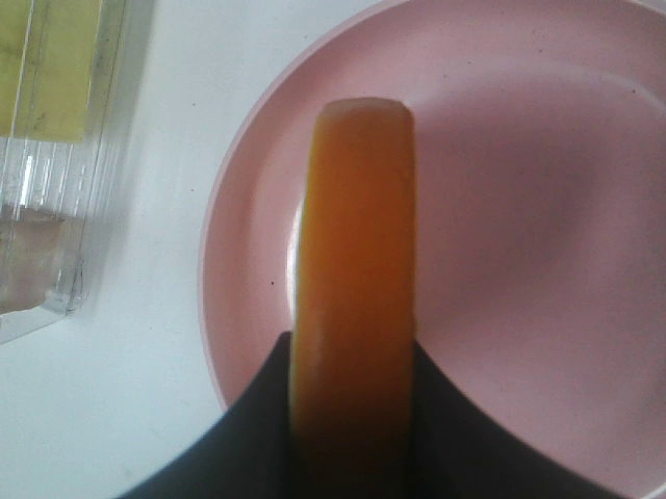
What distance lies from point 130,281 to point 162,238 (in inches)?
1.16

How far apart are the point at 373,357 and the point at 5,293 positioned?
212 mm

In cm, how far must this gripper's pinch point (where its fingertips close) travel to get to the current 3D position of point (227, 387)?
10.2

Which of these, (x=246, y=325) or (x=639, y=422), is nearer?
(x=639, y=422)

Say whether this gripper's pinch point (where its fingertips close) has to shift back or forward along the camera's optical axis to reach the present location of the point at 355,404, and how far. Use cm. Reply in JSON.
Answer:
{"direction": "back", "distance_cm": 4.3}

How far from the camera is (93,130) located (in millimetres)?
251

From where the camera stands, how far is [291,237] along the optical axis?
218 millimetres

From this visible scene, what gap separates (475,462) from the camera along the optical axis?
0.222ft

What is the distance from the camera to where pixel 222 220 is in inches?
8.08

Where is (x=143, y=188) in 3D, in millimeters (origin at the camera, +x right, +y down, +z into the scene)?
(-91, -21, 251)

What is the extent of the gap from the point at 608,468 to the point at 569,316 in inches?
2.10

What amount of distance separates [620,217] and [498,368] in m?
0.07

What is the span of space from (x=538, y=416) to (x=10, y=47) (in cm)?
24.1

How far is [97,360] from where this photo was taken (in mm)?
269

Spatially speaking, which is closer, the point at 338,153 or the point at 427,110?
the point at 338,153

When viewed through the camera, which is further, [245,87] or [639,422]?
[245,87]

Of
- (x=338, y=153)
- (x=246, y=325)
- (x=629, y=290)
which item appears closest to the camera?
(x=338, y=153)

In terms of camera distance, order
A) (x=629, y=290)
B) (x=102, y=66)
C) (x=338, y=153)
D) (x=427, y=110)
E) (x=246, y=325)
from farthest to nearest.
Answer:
(x=102, y=66) > (x=246, y=325) > (x=427, y=110) > (x=629, y=290) > (x=338, y=153)

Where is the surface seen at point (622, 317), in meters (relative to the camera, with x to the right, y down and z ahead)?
(0.098, 0.029, 0.178)

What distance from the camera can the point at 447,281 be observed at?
199 millimetres

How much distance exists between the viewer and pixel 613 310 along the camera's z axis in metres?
0.18

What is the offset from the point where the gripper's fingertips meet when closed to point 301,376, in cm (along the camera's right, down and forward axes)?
(-0.5, -0.9, -4.2)

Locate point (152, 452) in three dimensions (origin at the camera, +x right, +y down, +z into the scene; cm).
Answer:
(-8.9, 11.0, 26.0)

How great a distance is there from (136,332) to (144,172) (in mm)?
79

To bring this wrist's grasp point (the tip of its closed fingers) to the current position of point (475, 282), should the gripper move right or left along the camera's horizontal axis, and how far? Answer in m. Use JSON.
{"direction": "right", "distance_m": 0.053}

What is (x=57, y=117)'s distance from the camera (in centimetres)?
22.9

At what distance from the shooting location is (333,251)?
0.262 ft
